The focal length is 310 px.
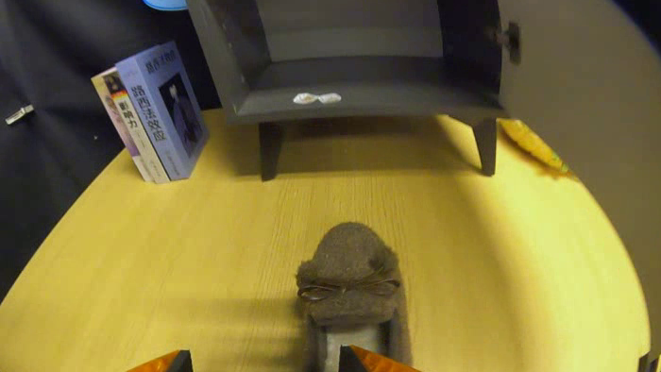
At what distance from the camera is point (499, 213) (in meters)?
0.366

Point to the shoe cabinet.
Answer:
(342, 46)

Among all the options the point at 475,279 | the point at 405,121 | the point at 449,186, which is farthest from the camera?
the point at 405,121

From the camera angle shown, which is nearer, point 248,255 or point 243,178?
point 248,255

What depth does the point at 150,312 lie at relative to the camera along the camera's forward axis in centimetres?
26.3

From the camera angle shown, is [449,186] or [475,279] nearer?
[475,279]

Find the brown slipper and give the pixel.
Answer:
[348, 292]

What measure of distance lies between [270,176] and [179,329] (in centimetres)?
27.6

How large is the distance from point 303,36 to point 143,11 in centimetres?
40.4

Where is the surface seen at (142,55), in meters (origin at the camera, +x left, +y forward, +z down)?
(0.246, 0.342, -0.225)

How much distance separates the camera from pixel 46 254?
33.4 centimetres

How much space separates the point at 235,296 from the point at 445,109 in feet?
1.114

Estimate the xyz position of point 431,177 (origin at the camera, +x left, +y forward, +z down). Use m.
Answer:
(-0.145, 0.431, -0.016)

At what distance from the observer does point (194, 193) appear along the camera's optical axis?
437 mm

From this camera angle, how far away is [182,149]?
1.525ft

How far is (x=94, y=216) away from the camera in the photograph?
16.05 inches

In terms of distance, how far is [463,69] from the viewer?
456 millimetres

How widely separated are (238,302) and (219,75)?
0.972ft

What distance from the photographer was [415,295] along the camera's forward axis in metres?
0.278
